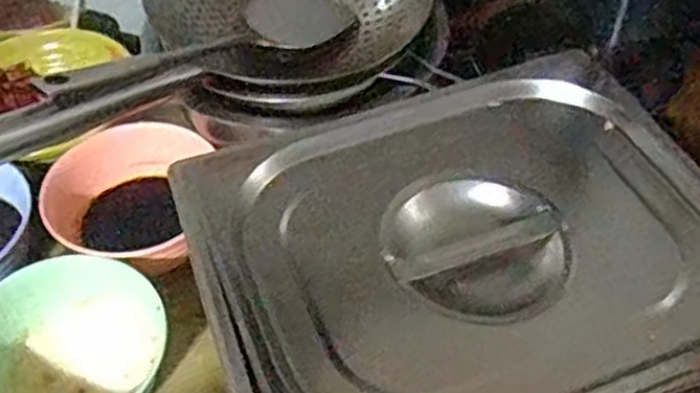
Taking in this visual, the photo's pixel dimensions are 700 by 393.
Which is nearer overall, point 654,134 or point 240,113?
point 654,134

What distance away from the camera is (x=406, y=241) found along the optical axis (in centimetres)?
46.8

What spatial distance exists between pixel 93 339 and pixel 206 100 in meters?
0.22

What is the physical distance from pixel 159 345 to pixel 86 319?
7.7cm

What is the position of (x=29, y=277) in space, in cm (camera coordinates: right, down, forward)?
(-26.8, 6.8, 61.4)

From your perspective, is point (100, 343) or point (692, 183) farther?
point (100, 343)

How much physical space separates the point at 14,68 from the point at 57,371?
0.36m

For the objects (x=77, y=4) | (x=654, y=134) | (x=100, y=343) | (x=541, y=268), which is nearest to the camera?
(x=541, y=268)

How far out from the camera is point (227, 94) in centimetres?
63.5

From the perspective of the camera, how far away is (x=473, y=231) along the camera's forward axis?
48.6 cm

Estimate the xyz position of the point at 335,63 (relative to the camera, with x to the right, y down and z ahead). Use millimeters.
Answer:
(-14, -121, 689)

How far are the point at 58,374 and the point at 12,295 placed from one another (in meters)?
0.08

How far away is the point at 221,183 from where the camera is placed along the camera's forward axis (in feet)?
1.60

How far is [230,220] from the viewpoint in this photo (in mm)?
471

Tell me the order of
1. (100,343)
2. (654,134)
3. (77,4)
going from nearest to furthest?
(654,134) → (100,343) → (77,4)

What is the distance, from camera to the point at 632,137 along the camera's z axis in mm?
525

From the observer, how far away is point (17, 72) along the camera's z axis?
791 mm

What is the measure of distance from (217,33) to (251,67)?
83 mm

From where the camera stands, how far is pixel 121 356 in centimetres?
58.0

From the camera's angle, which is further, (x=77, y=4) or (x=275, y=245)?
(x=77, y=4)

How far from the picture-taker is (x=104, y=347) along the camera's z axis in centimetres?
59.0

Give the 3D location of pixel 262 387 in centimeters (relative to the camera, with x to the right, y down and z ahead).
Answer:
(-4.8, 10.3, 40.2)

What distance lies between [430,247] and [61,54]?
0.50 meters
